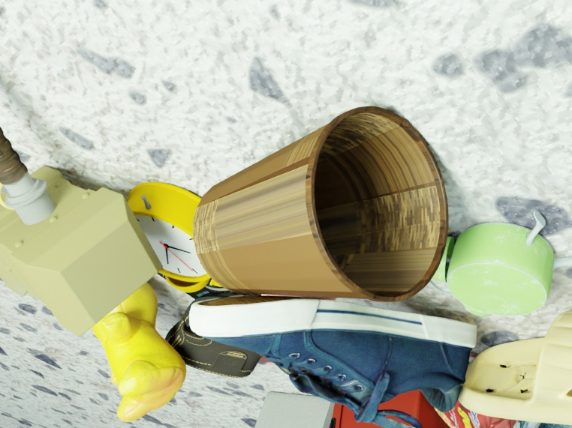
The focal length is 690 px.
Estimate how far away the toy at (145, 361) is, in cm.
81.2
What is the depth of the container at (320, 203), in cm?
52.5
